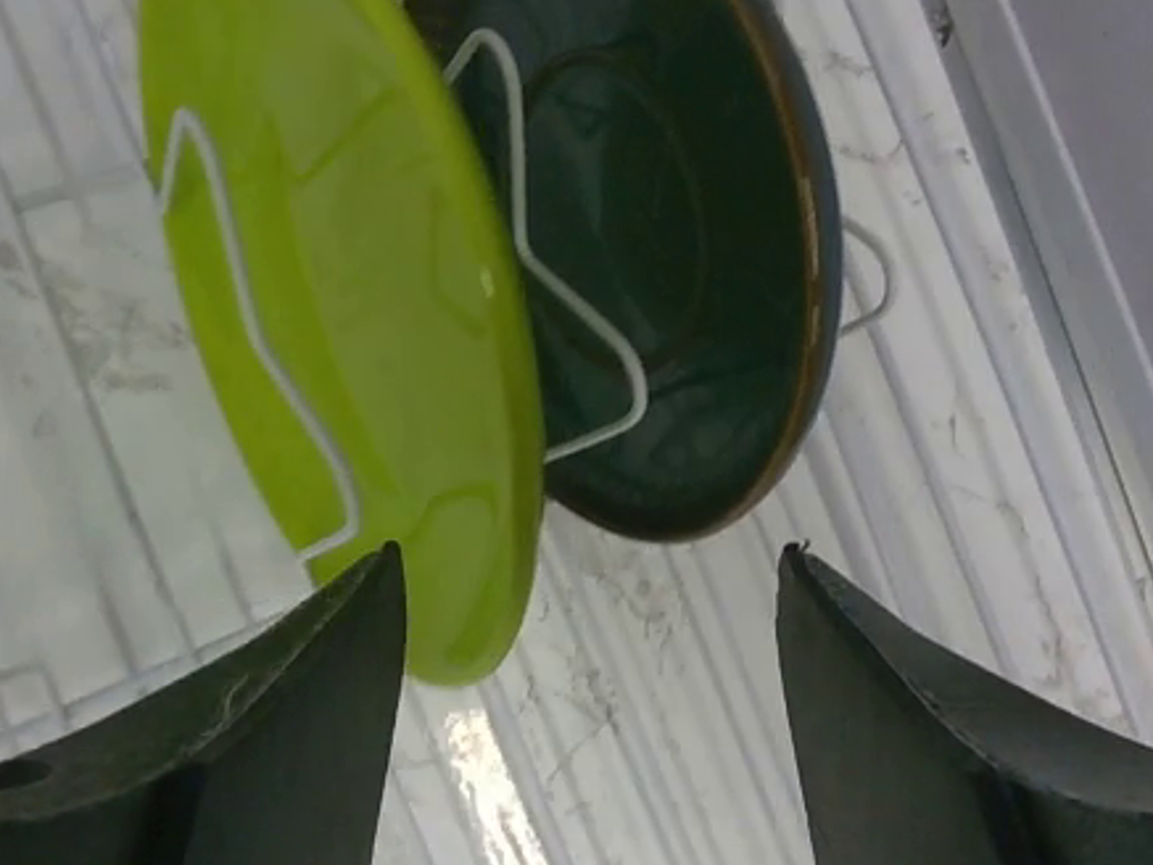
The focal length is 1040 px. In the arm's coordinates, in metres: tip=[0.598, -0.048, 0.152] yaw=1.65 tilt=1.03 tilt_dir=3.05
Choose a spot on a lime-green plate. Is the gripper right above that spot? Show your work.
Lime-green plate: pixel (386, 299)
Where the gripper would land: (465, 582)
Gap right in the picture ≈ -0.029 m
Gap up in the picture ≈ 0.043 m
Picture right, in the arm's axes = (cos(yaw), sin(yaw)) = (cos(1.65), sin(1.65)) = (-0.079, 0.997)
Picture up, in the arm's axes = (-sin(yaw), cos(yaw)) = (-0.997, -0.079)
Move = gap right × picture right + gap up × picture up = -0.029 × (-0.079, 0.997) + 0.043 × (-0.997, -0.079) = (-0.041, -0.032) m
Goal = tip + move = (0.598, -0.048) + (-0.041, -0.032) = (0.557, -0.080) m
Length of the move = √((-0.041)² + (-0.032)²) = 0.052 m
Lined up (within 0.02 m)? 0.052 ≥ 0.02, so no
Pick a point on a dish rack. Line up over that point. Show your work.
Dish rack: pixel (592, 829)
Where the gripper would land: (465, 582)
Gap right in the picture ≈ 0.035 m
Gap up in the picture ≈ -0.066 m
Picture right, in the arm's axes = (cos(yaw), sin(yaw)) = (cos(1.65), sin(1.65)) = (-0.079, 0.997)
Picture up, in the arm's axes = (-sin(yaw), cos(yaw)) = (-0.997, -0.079)
Move = gap right × picture right + gap up × picture up = 0.035 × (-0.079, 0.997) + (-0.066) × (-0.997, -0.079) = (0.063, 0.040) m
Goal = tip + move = (0.598, -0.048) + (0.063, 0.040) = (0.661, -0.008) m
Length of the move = √(0.063² + 0.040²) = 0.075 m
Lined up before the move (within 0.02 m)? 0.075 ≥ 0.02, so no
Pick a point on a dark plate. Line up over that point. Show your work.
Dark plate: pixel (687, 209)
Where the gripper would land: (465, 582)
Gap right in the picture ≈ 0.025 m
Gap up in the picture ≈ 0.067 m
Picture right, in the arm's axes = (cos(yaw), sin(yaw)) = (cos(1.65), sin(1.65)) = (-0.079, 0.997)
Picture up, in the arm's axes = (-sin(yaw), cos(yaw)) = (-0.997, -0.079)
Move = gap right × picture right + gap up × picture up = 0.025 × (-0.079, 0.997) + 0.067 × (-0.997, -0.079) = (-0.069, 0.020) m
Goal = tip + move = (0.598, -0.048) + (-0.069, 0.020) = (0.529, -0.028) m
Length of the move = √((-0.069)² + 0.020²) = 0.072 m
Lined up before the move (within 0.02 m)? 0.072 ≥ 0.02, so no
